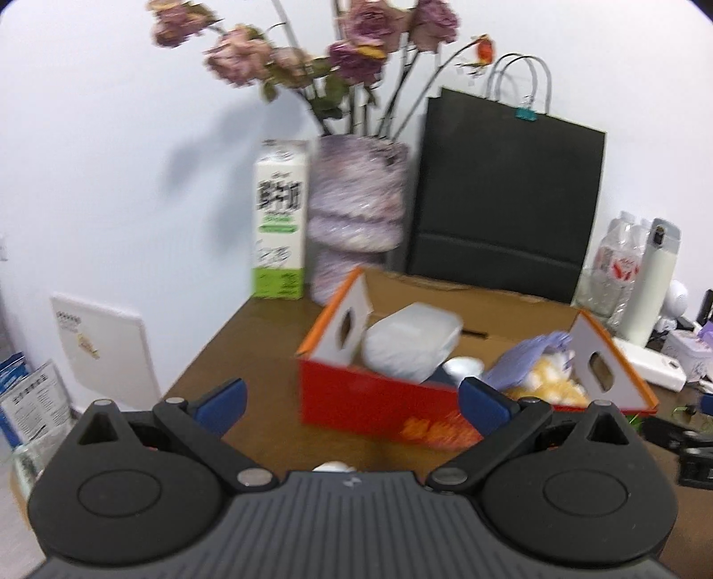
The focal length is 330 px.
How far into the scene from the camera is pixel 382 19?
0.24 metres

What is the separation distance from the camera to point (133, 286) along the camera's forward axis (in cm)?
64.8

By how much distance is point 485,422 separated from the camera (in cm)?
10.9

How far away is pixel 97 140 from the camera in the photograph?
51.9cm

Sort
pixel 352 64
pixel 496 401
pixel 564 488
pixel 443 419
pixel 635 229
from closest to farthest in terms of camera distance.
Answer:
1. pixel 564 488
2. pixel 496 401
3. pixel 443 419
4. pixel 352 64
5. pixel 635 229

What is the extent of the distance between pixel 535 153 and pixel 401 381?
35.9 cm

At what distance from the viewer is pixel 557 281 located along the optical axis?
414 mm

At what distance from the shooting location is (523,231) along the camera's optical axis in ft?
1.33

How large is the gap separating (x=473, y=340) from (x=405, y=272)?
0.435 ft

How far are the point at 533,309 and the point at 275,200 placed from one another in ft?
1.27

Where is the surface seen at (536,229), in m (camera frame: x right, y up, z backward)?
(0.250, 0.095, -0.401)

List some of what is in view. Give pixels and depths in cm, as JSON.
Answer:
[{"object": "white cap", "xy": [464, 368], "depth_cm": 33.0}, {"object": "translucent plastic container", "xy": [412, 341], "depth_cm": 28.1}, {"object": "open orange cardboard box", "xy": [379, 410], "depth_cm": 24.2}]

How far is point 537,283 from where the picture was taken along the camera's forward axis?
1.385 ft

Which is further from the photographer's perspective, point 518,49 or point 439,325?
point 518,49

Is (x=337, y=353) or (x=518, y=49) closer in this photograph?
(x=337, y=353)

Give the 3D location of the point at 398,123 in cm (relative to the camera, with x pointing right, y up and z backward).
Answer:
(6.9, 27.6, -47.0)

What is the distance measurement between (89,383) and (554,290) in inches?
49.61

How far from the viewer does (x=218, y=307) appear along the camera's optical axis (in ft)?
2.09
